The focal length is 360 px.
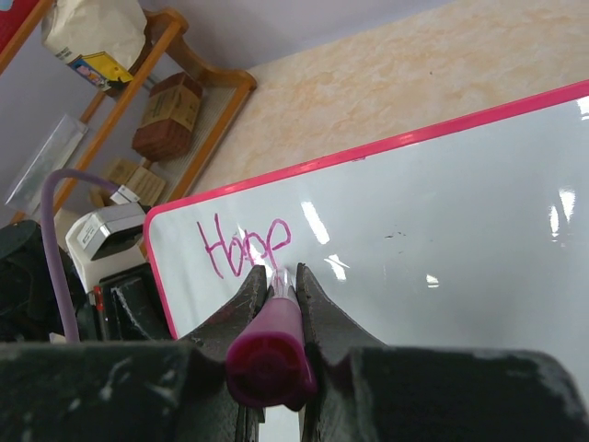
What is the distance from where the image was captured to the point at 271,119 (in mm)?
576

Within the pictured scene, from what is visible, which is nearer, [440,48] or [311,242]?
[311,242]

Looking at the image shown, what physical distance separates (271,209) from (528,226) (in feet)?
0.405

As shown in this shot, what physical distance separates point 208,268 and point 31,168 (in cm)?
48.3

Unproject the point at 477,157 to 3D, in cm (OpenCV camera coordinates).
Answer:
(7.3, -2.7, 14.4)

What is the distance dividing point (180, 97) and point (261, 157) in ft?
0.723

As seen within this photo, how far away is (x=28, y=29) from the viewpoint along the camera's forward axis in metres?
0.482

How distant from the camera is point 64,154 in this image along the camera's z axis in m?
0.579

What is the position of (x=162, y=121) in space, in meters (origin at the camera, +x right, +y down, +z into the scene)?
(-0.232, -0.181, 0.631)

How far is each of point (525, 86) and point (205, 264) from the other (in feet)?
1.141

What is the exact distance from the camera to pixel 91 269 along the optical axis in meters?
0.284

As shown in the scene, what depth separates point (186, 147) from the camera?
0.653 meters

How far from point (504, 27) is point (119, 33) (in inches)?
20.13

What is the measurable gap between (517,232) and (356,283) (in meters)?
0.079

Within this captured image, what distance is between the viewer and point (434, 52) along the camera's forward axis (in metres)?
0.439

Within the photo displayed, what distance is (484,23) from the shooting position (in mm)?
414

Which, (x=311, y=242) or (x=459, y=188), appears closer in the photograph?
(x=459, y=188)

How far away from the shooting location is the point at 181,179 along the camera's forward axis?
2.003 feet

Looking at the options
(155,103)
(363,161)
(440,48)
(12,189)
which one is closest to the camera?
(363,161)

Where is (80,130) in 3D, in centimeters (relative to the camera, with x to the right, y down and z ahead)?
(-34.7, -15.2, 58.0)

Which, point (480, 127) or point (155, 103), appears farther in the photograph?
point (155, 103)

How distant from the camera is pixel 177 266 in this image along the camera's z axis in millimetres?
263

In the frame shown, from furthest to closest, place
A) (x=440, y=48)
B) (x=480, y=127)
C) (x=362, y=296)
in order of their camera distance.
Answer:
(x=440, y=48) → (x=362, y=296) → (x=480, y=127)
